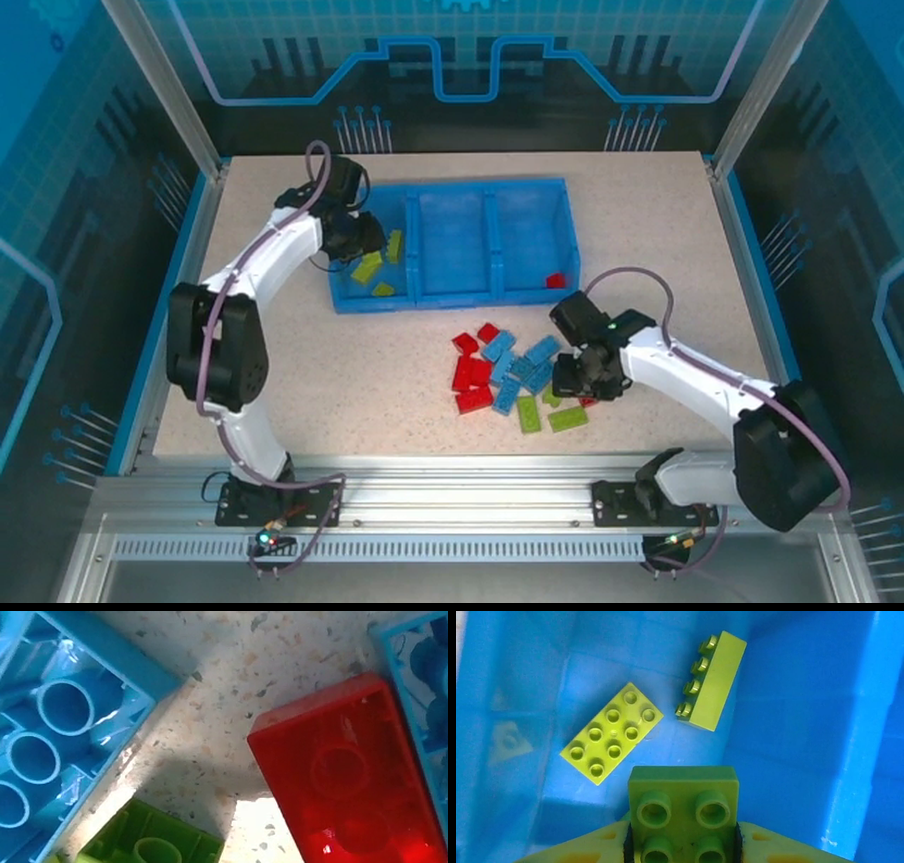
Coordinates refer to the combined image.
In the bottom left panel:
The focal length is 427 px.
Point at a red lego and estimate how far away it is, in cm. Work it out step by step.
Location: (354, 811)
Edges: (295, 840), (425, 788)
Span in the image = √((425 - 295)² + (840 - 788)²) = 140 px
Real span ≈ 3.2 cm
Distance from the camera = focal length · real span / span in the image = 427 · 3.2 / 140 = 9.8 cm
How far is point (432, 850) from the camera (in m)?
0.101
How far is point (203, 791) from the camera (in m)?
0.124
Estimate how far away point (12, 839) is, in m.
0.112
